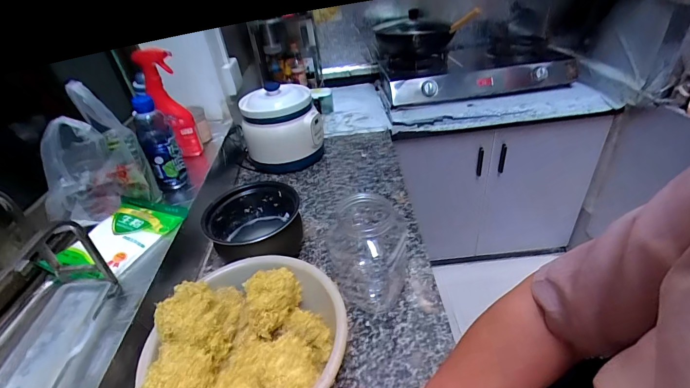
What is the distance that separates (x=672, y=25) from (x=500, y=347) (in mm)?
1147

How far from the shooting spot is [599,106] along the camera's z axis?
45.51 inches

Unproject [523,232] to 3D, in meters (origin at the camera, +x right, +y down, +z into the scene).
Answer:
(0.769, 0.164, 1.486)

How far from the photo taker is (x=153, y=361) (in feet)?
1.553

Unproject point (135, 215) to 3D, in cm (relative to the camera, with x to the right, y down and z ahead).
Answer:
(-41.3, 4.3, 68.1)

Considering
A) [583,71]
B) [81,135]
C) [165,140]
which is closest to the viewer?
[81,135]

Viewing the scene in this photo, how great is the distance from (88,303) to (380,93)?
1.265m

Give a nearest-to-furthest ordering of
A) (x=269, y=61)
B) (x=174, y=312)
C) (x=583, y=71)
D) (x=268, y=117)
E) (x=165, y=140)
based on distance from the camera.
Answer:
(x=174, y=312) → (x=165, y=140) → (x=268, y=117) → (x=583, y=71) → (x=269, y=61)

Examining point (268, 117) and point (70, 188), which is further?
point (268, 117)

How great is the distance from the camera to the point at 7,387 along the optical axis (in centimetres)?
42.9

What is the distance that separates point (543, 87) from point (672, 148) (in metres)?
0.449

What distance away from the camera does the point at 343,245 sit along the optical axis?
2.500ft

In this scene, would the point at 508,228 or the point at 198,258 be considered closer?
the point at 198,258

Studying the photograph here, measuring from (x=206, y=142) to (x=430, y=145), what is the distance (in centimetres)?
71.6

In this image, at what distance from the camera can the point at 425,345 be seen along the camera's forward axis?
56.6cm

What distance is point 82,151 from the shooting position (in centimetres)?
60.6

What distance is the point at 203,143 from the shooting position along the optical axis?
38.09 inches

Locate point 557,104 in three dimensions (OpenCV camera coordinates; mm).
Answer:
(733, -309, 1190)

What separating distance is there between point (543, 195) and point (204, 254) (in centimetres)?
127.0

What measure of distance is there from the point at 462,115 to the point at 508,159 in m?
0.242

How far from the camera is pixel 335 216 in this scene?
33.70 inches

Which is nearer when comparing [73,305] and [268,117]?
[73,305]

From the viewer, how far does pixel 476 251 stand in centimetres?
154.1
